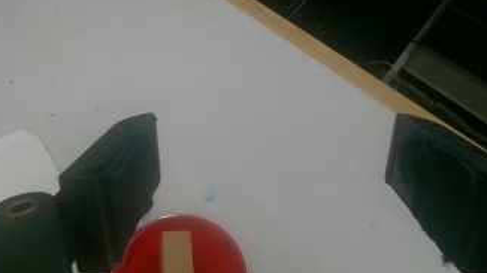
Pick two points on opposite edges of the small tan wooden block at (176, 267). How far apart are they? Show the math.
True size ≈ 1.5 cm
Edge pixels: (162, 267), (191, 267)
Size in the image = 191 − 162 = 29 px
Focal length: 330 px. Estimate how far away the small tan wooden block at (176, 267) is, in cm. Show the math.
Depth = focal length × true size / size in the image = 330 × 1.5 / 29 = 17.1 cm
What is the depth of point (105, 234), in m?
0.065
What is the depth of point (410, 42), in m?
1.556
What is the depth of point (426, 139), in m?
0.081
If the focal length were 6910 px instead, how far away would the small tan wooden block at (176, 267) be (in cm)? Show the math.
Depth = focal length × true size / size in the image = 6910 × 1.5 / 29 = 357.4 cm
